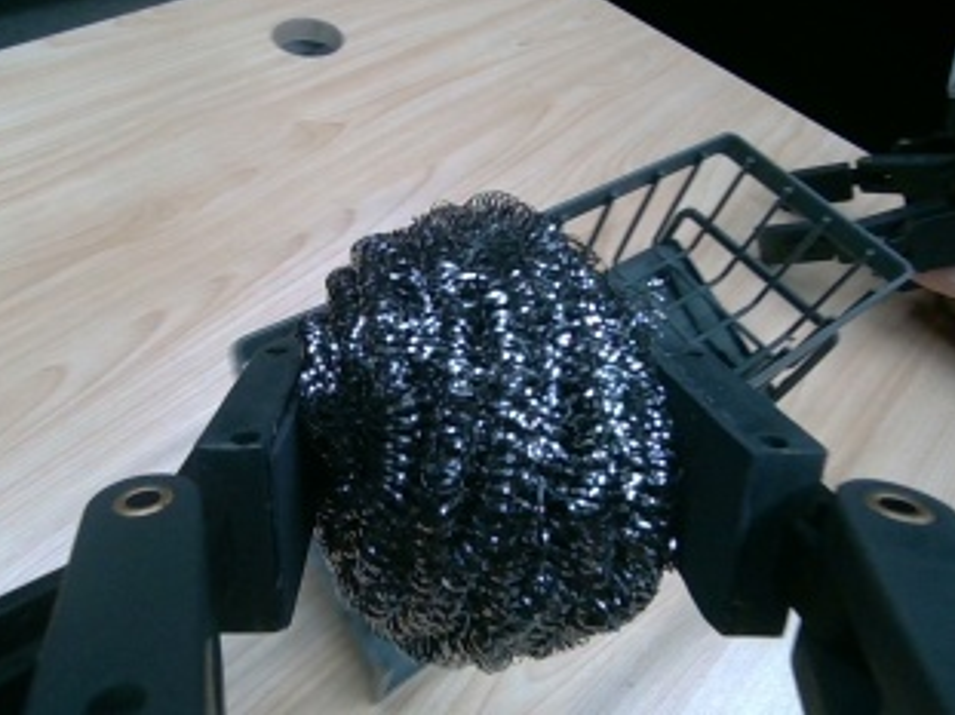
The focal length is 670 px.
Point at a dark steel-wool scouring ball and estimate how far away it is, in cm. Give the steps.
Location: (486, 418)
Edges: (317, 447), (666, 417)
Span in the image = sqrt((666 - 317)^2 + (447 - 417)^2) = 350 px
Physical span: about 4.2 cm
Depth = focal length * physical span / span in the image = 670 * 4.2 / 350 = 8.0 cm
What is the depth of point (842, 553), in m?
0.061
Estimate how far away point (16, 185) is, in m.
0.347
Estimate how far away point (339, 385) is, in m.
0.081
